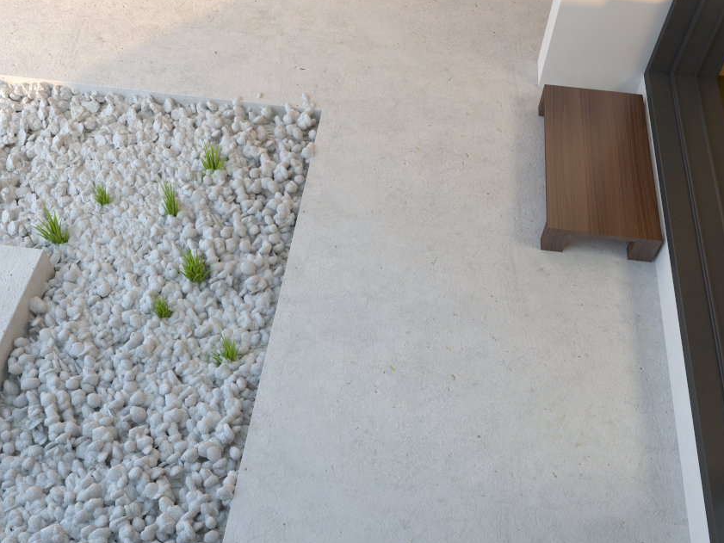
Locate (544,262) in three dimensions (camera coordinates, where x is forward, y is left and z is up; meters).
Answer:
(2.38, -0.57, 0.03)

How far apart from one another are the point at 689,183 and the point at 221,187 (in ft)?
4.90

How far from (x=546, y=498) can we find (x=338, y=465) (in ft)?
1.76

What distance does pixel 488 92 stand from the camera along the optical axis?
9.55 ft

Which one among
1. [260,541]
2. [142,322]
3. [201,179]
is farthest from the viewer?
[201,179]

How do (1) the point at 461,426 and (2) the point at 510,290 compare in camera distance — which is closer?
(1) the point at 461,426

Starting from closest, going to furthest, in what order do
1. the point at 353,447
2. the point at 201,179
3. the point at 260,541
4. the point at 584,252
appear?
the point at 260,541 → the point at 353,447 → the point at 584,252 → the point at 201,179

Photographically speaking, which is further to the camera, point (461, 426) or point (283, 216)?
point (283, 216)

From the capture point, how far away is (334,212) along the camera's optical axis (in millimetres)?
2491

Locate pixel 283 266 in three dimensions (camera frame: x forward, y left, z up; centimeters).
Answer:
(241, 25, 1)

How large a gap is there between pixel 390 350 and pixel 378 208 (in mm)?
558

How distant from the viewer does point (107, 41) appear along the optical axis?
9.93 ft

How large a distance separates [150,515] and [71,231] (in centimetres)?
100

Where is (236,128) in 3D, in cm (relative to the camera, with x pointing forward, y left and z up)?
(273, 44, 50)

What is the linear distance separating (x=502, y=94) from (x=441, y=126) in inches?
12.0

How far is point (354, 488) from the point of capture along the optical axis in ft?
6.17

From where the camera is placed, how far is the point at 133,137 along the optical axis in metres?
2.71

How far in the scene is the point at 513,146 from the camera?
8.94 ft

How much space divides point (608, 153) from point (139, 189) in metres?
1.56

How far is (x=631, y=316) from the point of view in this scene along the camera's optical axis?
2.26 meters

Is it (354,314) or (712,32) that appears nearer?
(354,314)

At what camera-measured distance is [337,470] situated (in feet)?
6.27

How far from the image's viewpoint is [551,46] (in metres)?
2.80
